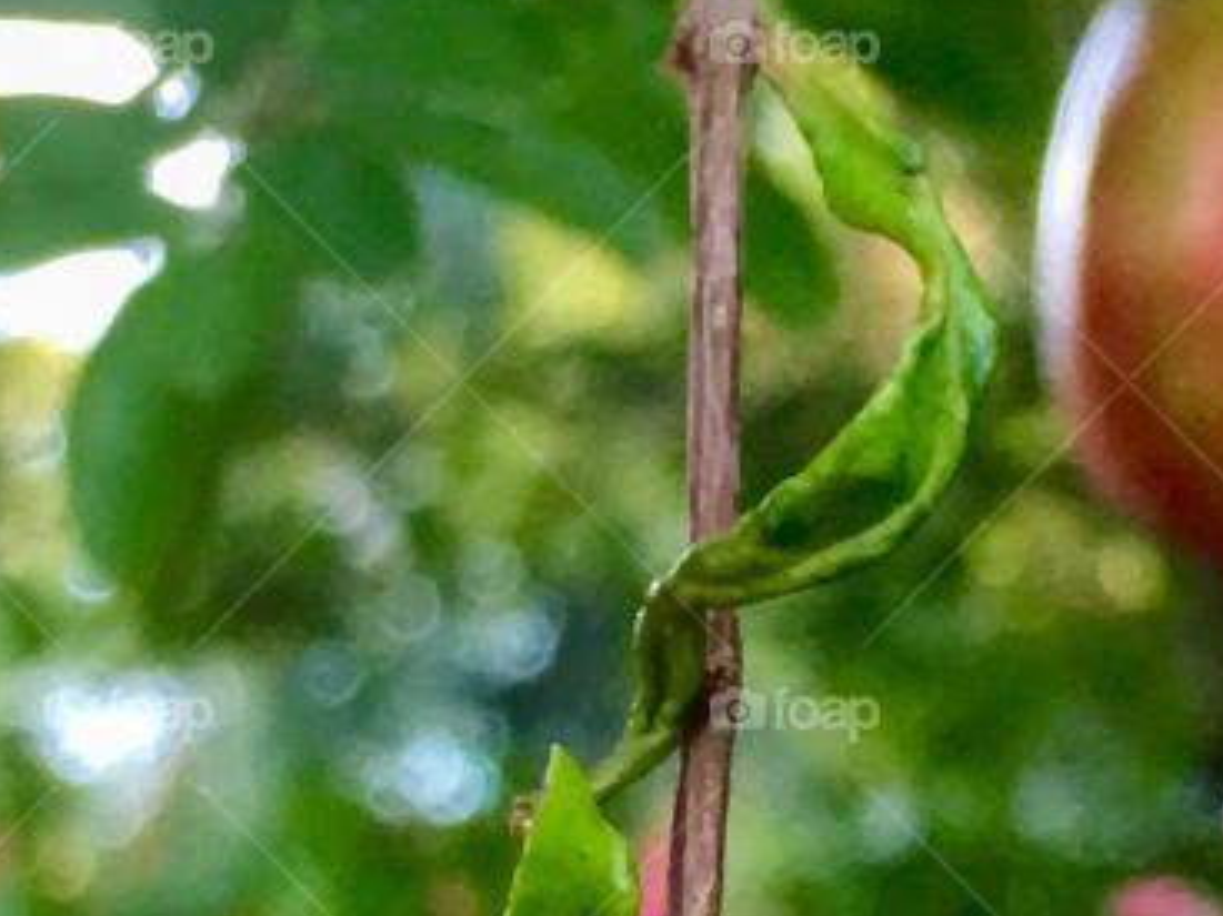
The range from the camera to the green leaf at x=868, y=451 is 13.1 inches.
